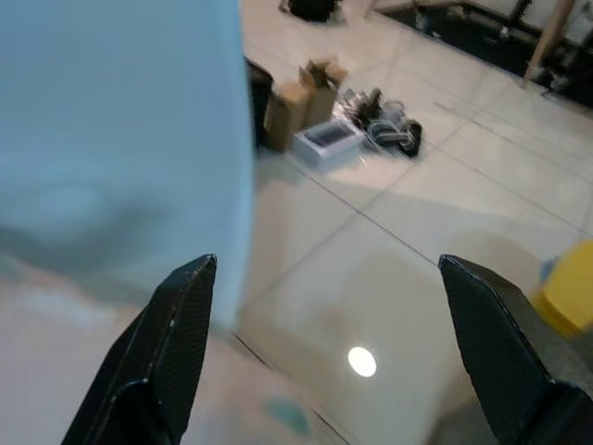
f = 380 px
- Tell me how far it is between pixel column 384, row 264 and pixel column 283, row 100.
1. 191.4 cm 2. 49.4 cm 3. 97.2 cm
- 2
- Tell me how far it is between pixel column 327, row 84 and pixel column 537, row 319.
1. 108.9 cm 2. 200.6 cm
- 1
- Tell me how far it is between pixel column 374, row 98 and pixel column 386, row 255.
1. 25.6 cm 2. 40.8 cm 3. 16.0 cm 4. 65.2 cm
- 4
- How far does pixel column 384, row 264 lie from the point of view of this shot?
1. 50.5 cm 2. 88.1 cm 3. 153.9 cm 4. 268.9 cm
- 2
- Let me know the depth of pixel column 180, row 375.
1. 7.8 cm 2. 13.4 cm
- 1
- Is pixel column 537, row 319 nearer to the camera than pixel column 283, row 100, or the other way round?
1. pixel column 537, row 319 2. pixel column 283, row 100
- 1
